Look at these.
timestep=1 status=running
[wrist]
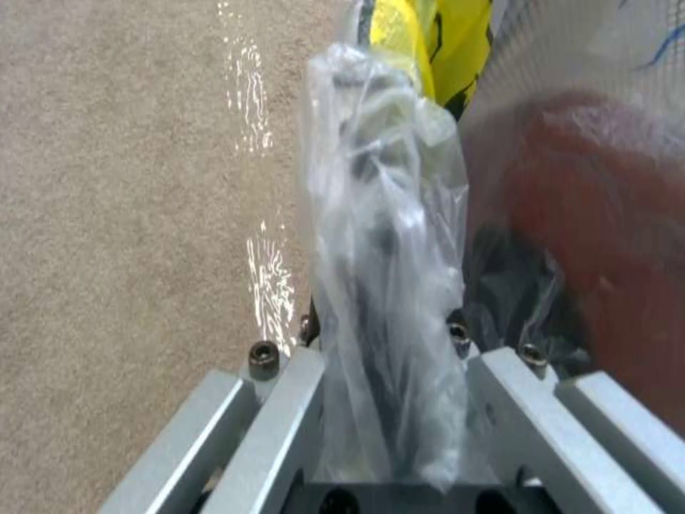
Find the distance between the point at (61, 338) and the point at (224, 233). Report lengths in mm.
Around 156 mm, point to point.
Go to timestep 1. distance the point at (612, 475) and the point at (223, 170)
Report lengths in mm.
My estimate is 337 mm.
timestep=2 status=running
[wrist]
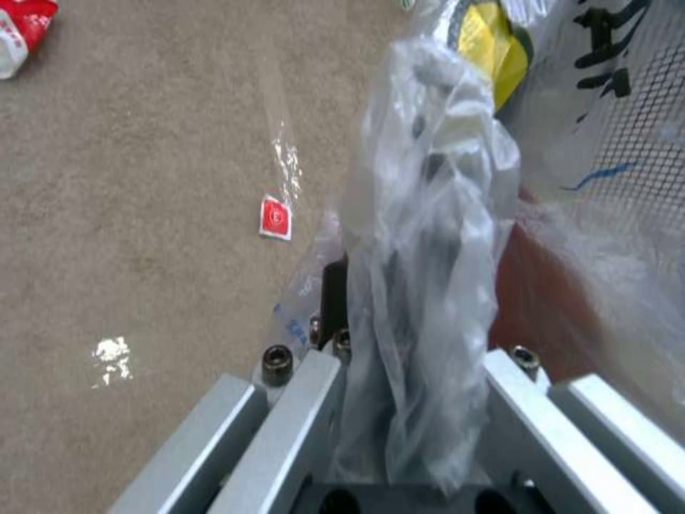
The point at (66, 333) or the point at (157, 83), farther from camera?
Looks like the point at (157, 83).
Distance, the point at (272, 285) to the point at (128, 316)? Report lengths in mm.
Roughly 177 mm.
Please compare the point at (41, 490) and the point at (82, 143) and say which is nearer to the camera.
The nearer one is the point at (41, 490).
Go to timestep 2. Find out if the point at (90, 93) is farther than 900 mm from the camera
nope
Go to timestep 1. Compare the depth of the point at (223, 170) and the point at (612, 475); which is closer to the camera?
It's the point at (612, 475).
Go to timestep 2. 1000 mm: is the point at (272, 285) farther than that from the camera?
nope
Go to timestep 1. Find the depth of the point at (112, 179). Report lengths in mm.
It's about 338 mm away.
